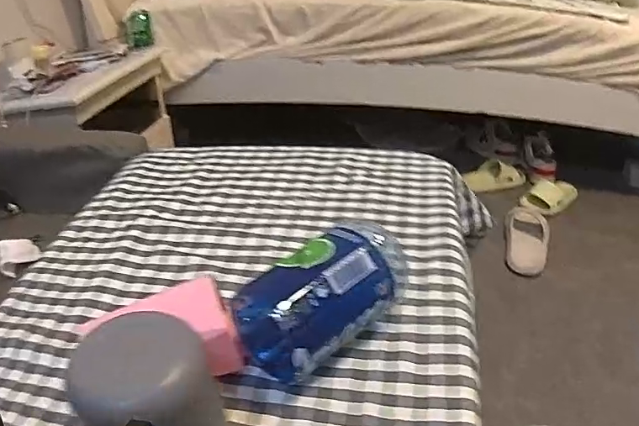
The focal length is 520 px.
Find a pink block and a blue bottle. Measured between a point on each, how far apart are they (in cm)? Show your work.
Pink block: pixel (198, 303), depth ≈ 30.2 cm
Blue bottle: pixel (300, 311), depth ≈ 30.0 cm
Gap across the image ≈ 6.2 cm
Depth gap = 30.2 − 30.0 = 0.2 cm
Distance = √(gap across the image² + depth gap²) = √(6.2² + 0.2²) = 6.2 cm
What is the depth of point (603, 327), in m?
1.083
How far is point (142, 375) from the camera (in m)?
0.206
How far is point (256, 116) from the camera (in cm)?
192.4
